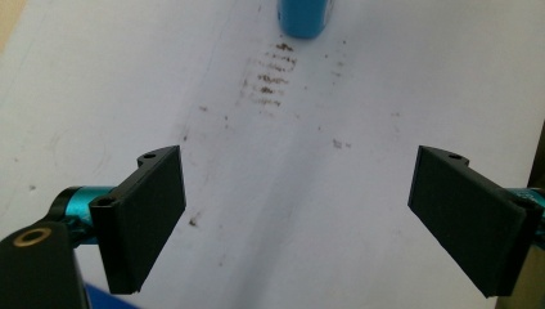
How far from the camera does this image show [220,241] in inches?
9.51

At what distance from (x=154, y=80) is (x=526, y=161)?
34.1cm

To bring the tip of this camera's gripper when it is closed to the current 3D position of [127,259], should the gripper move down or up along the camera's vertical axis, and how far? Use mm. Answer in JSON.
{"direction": "down", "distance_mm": 19}

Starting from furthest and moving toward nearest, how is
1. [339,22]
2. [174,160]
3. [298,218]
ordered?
[339,22] > [298,218] > [174,160]

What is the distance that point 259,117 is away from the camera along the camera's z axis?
255 mm

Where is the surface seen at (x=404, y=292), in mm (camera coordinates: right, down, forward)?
(109, 114, 229)

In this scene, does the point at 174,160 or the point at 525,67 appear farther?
the point at 525,67

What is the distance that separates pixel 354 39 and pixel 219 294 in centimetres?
25.9

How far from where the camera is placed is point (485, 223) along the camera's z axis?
70 millimetres

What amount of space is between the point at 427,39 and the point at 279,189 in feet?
0.642

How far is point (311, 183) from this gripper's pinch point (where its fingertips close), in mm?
135

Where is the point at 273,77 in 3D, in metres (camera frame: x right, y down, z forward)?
(0.000, -0.071, 0.260)

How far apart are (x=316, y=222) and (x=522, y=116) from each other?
8.06 inches

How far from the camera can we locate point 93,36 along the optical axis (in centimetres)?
27.4

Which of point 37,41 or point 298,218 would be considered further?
point 37,41

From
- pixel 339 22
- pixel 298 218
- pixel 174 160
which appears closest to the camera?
pixel 174 160

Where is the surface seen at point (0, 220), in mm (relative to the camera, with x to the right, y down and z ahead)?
(-248, 60, 253)

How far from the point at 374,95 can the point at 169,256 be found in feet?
0.761

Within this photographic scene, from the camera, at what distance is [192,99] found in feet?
0.855

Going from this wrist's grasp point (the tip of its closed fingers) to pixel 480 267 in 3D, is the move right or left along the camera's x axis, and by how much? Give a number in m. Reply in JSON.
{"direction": "right", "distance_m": 0.044}

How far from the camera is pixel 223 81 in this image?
262 millimetres

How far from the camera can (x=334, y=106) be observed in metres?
0.253

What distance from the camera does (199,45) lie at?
26.8 centimetres

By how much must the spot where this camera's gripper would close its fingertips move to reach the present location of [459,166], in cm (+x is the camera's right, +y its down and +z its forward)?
(4.6, -0.4, -3.1)

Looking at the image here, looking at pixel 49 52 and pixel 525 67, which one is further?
pixel 49 52

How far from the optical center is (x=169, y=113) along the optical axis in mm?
260

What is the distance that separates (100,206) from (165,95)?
0.714 ft
